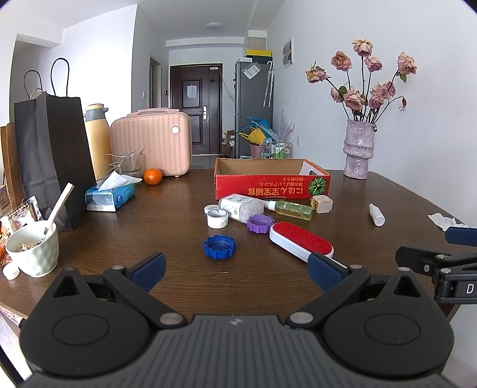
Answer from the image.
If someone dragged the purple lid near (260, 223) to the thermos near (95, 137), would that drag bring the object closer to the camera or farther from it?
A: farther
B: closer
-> A
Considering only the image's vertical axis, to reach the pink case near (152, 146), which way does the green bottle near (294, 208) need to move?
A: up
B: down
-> A
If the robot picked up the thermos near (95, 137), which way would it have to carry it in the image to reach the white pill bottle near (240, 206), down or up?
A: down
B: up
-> A
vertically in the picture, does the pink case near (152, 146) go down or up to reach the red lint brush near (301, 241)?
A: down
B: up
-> A
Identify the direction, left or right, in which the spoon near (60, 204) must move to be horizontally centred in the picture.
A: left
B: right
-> B
